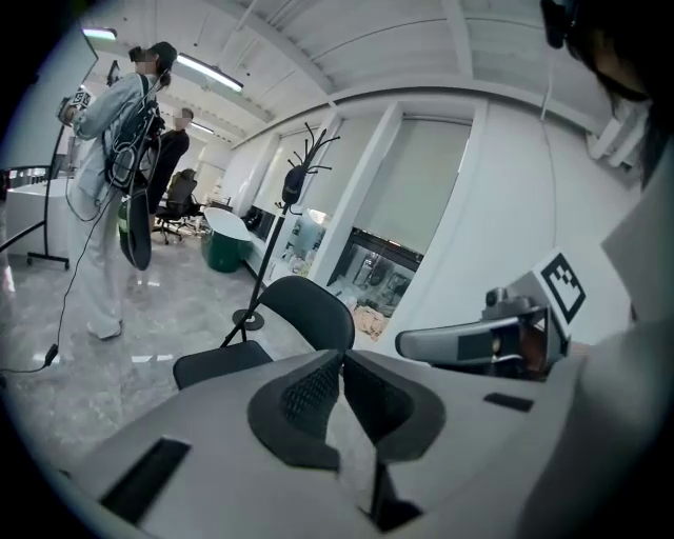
1. What's the z-distance of point column 447, row 145 from the camera? (Unit: m) Format: JSON
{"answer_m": 1.03}
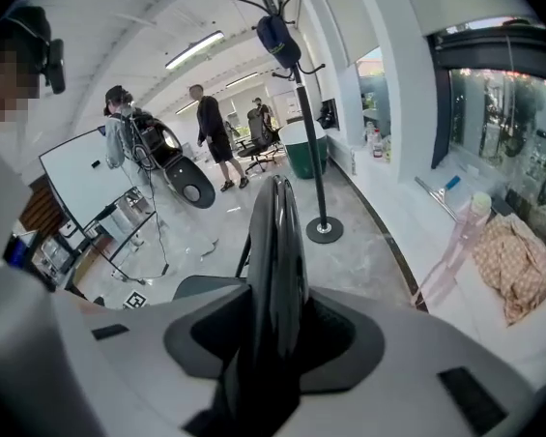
2. What's the z-distance of point column 381, row 226 from the camera? (Unit: m) Format: JSON
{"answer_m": 0.94}
